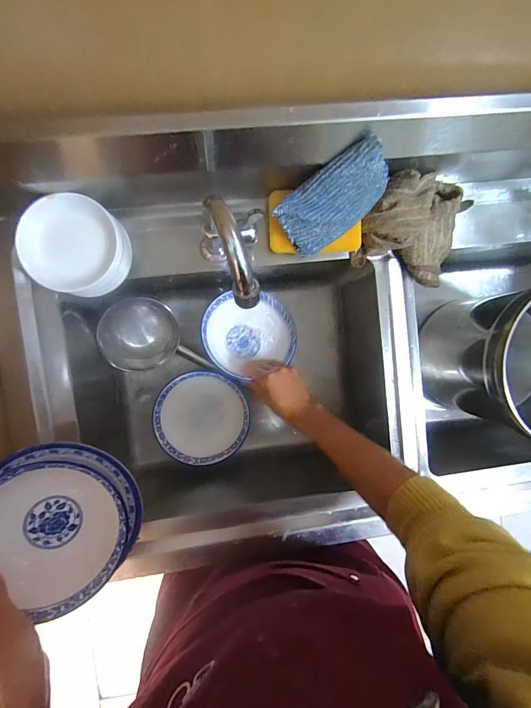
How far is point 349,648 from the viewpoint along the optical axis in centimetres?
18.3

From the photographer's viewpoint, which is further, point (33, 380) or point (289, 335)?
point (289, 335)

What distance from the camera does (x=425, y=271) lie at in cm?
43.6

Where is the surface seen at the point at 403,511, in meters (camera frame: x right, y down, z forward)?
(0.143, 0.164, 0.355)

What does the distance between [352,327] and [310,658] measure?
0.49 m

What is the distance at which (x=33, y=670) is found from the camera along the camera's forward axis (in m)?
0.32

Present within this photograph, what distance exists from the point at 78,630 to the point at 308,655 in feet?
4.65

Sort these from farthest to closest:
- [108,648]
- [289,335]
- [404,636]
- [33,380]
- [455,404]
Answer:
[108,648] → [455,404] → [289,335] → [33,380] → [404,636]

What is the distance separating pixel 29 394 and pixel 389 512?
1.449 ft

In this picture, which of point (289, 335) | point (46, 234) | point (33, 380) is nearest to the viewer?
point (46, 234)

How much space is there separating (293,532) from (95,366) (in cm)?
38.8

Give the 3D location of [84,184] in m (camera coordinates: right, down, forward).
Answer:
(-0.193, -0.181, 0.363)

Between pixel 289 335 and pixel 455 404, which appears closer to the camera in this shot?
pixel 289 335

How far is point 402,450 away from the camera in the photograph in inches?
18.30

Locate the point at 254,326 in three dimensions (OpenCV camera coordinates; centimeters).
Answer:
(-2.0, -4.9, 60.8)

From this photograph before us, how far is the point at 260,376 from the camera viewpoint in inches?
20.19

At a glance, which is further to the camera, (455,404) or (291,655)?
(455,404)

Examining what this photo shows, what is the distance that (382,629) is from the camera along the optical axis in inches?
7.56

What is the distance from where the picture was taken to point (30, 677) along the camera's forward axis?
314mm

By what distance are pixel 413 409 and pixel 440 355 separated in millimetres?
252

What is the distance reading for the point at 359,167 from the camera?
1.116 feet

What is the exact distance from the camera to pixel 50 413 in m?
0.41

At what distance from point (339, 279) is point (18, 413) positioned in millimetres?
498
